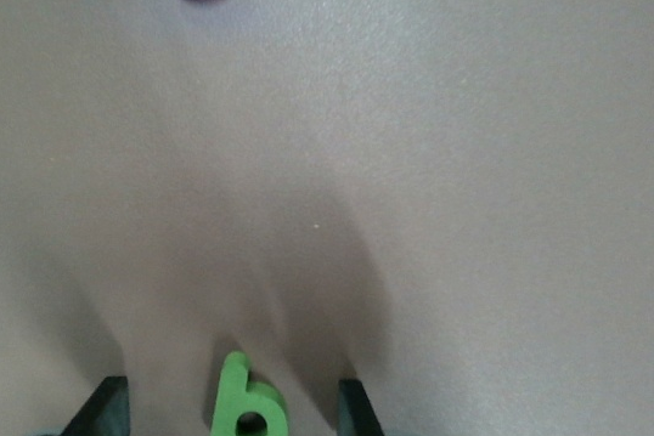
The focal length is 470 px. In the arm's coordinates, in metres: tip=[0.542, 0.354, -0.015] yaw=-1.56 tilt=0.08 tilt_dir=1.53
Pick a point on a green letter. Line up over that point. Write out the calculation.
Green letter: pixel (246, 409)
Where the gripper would land: (237, 398)
Offset right in the image ≈ 0.005 m
Offset up in the image ≈ 0.004 m
Image right, in the arm's axes = (cos(yaw), sin(yaw)) = (cos(-1.56), sin(-1.56)) = (0.011, -1.000)
Image up, in the arm's axes = (-sin(yaw), cos(yaw)) = (1.000, 0.011)
Move = offset right × image right + offset up × image up = 0.005 × (0.011, -1.000) + 0.004 × (1.000, 0.011) = (0.004, -0.005) m
Goal = tip + move = (0.542, 0.354) + (0.004, -0.005) = (0.546, 0.349) m
Distance to move = √(0.004² + (-0.005)²) = 0.006 m
Lined up before the move (within 0.02 m)? 0.006 < 0.02, so yes
